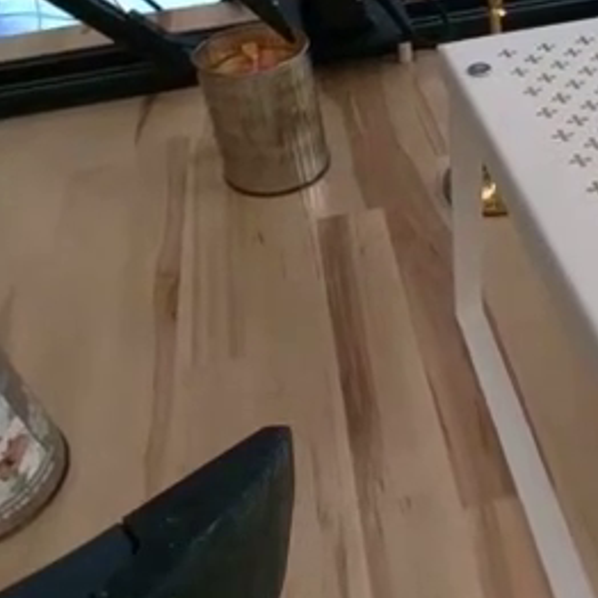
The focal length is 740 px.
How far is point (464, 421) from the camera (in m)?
0.361
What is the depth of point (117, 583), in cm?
6.2
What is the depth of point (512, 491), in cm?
33.2
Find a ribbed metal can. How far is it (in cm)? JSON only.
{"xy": [254, 65], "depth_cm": 48.0}
